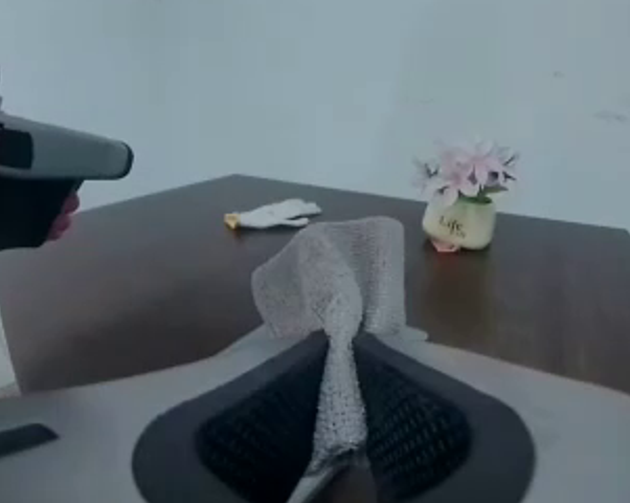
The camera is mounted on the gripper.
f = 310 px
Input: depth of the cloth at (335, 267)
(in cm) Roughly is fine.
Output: 13 cm
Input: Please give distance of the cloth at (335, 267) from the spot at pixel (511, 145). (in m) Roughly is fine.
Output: 0.69 m
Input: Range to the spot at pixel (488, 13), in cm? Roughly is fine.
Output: 52 cm
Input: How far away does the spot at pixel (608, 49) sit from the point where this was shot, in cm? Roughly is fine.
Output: 41 cm
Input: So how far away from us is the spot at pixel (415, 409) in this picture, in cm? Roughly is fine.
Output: 8 cm
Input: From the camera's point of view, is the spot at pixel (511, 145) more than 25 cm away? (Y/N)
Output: Y
